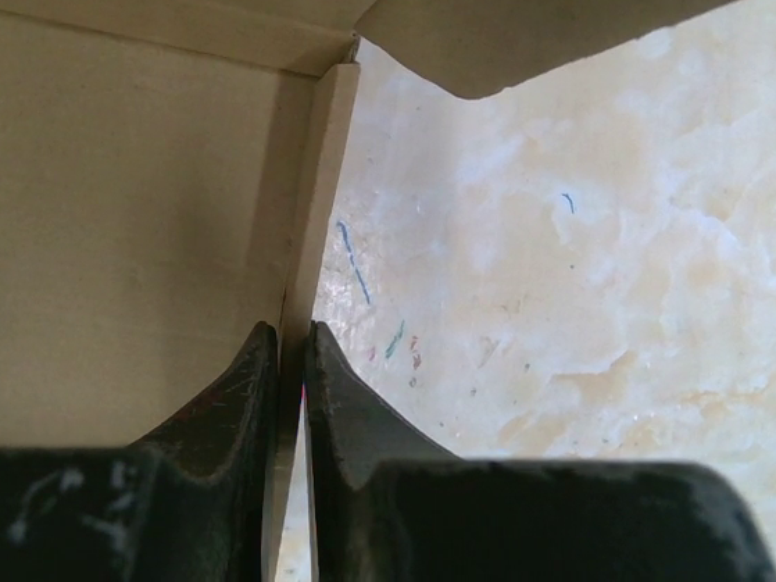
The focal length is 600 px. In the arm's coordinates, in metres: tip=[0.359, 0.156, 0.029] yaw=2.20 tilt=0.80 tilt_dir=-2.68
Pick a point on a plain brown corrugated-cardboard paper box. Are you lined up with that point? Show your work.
Plain brown corrugated-cardboard paper box: pixel (38, 96)
Spot straight below the gripper: (287, 325)
Gap right in the picture: about -0.060 m
Gap up in the picture: about 0.057 m
Picture right, in the arm's axes = (cos(yaw), sin(yaw)) = (cos(2.20), sin(2.20)) = (-0.589, 0.808)
Picture up, in the arm's axes = (-sin(yaw), cos(yaw)) = (-0.808, -0.589)
Move = gap right * picture right + gap up * picture up = -0.060 * (-0.589, 0.808) + 0.057 * (-0.808, -0.589) = (-0.011, -0.082) m
Target = tip + move = (0.359, 0.156) + (-0.011, -0.082) = (0.348, 0.074) m
Distance to move = sqrt((-0.011)^2 + (-0.082)^2) = 0.083 m
Lined up (within 0.02 m)? 0.083 >= 0.02, so no
